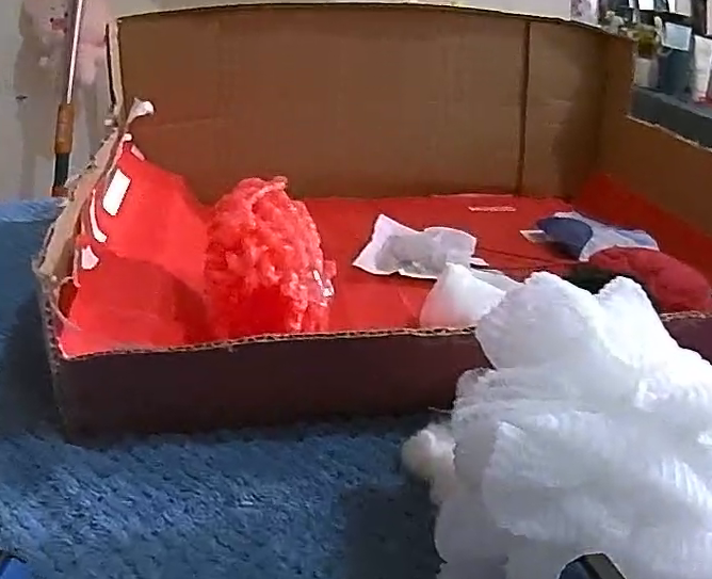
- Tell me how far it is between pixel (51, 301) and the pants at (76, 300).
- No pants in view, so I can't say.
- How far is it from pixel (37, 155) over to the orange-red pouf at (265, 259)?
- 130.3 centimetres
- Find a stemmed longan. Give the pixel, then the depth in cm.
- This image doesn't seem to have a stemmed longan in it.
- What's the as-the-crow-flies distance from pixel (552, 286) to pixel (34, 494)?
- 16.5 centimetres
